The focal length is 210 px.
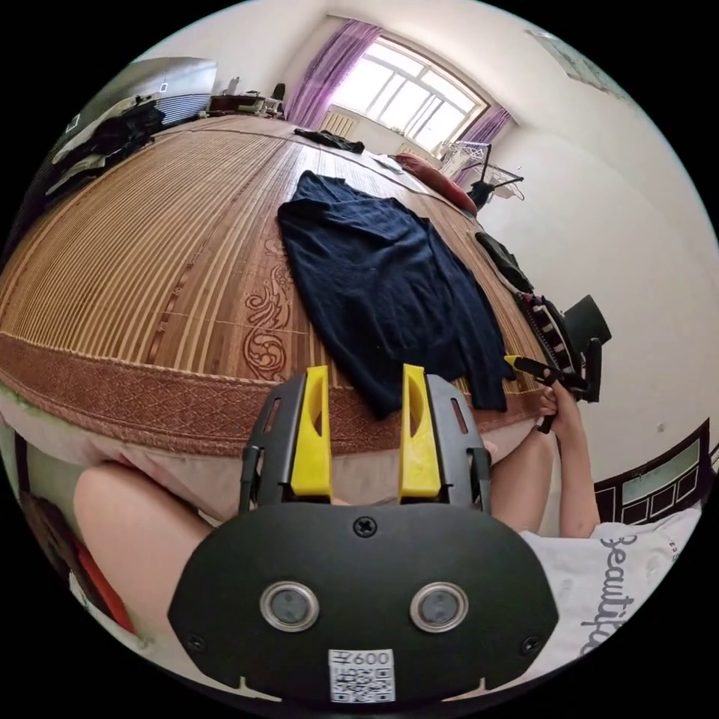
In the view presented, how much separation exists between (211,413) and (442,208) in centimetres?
145.5

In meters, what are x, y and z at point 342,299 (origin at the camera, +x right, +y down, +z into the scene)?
(-0.033, -0.106, 0.322)

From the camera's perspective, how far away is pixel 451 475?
0.065 metres

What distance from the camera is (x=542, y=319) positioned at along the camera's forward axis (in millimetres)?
813

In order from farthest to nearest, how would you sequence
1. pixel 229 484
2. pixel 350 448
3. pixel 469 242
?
pixel 469 242
pixel 350 448
pixel 229 484

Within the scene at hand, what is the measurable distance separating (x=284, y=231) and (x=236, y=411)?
0.354 meters

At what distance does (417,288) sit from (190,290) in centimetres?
44.3

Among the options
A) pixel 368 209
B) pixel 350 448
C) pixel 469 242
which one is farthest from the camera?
pixel 469 242

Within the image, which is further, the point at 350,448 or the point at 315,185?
the point at 315,185

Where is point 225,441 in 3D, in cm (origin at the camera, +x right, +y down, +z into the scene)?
(-14.9, 8.0, 19.0)

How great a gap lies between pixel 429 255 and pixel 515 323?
425mm

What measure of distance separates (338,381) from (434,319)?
0.271 meters

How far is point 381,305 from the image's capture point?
0.361m

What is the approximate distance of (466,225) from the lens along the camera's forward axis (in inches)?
43.33

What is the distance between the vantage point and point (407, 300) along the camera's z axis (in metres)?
0.415

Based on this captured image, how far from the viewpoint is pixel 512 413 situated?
45.8cm

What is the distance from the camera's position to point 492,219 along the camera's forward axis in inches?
136.23

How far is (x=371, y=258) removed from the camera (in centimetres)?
41.6

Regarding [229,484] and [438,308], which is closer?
[229,484]

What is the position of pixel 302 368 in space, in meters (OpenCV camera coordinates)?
(-0.079, 0.002, 0.267)

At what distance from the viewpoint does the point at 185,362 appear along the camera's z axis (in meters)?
0.198

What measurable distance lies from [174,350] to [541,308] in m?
1.303

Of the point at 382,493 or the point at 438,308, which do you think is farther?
the point at 438,308
